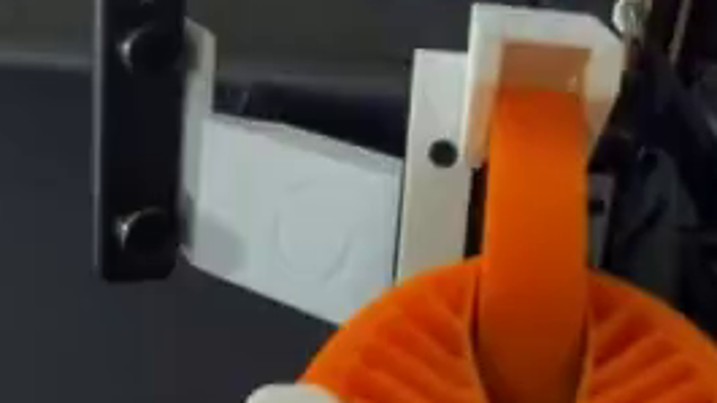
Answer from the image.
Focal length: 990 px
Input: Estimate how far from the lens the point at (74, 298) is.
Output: 330.3 cm
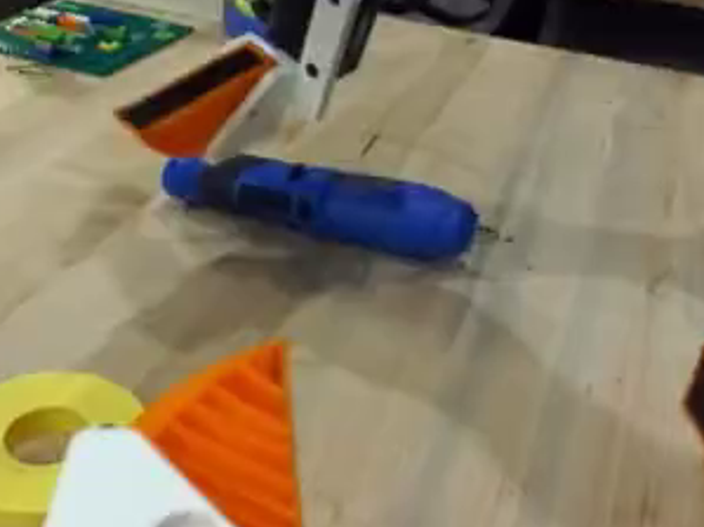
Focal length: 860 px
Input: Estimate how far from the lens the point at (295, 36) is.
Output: 41.5 cm
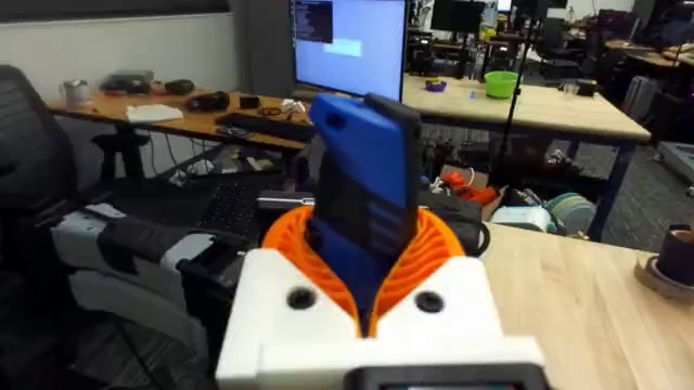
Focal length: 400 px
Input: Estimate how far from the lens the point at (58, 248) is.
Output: 44.1 cm
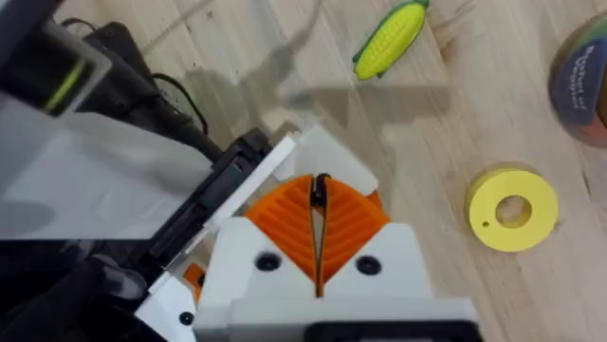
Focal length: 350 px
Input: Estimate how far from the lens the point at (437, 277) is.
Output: 39.8 cm
